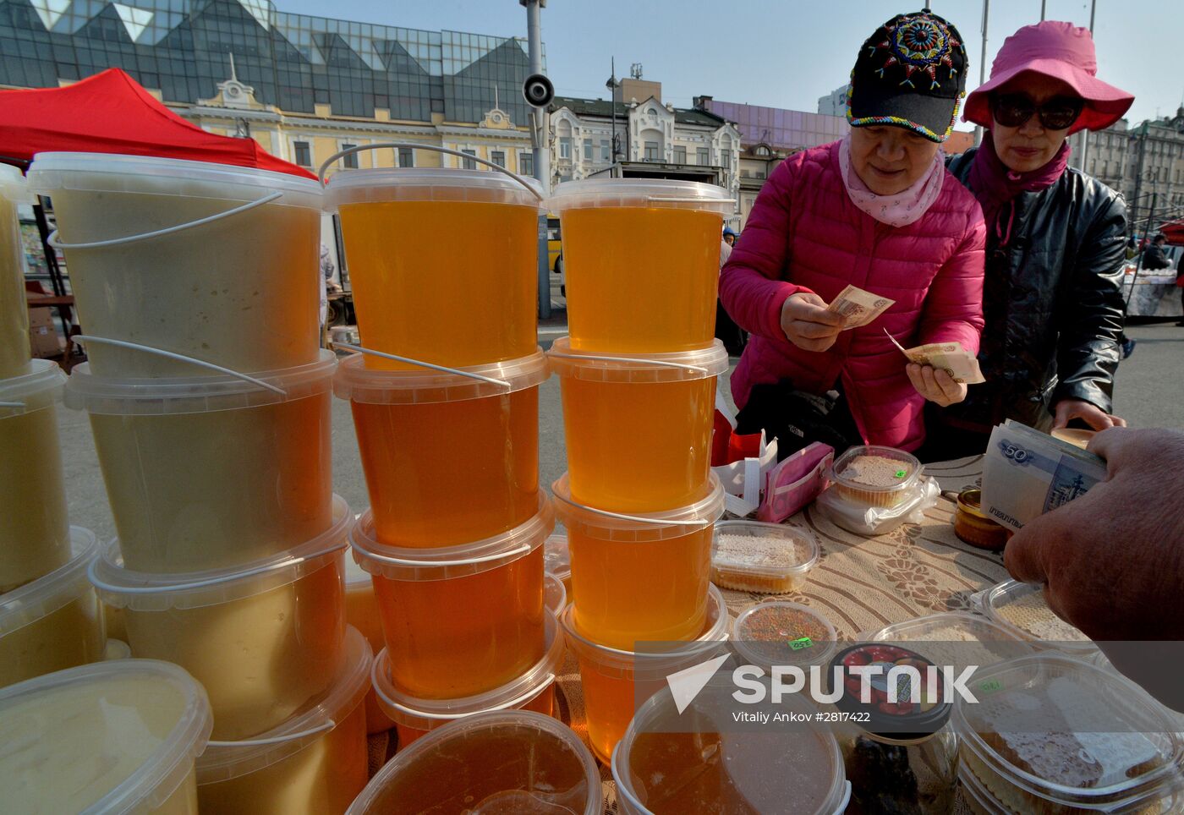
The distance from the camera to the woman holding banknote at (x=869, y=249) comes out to forty-four inches.
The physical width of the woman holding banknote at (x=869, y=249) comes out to sixteen inches.
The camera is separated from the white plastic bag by forty inches.
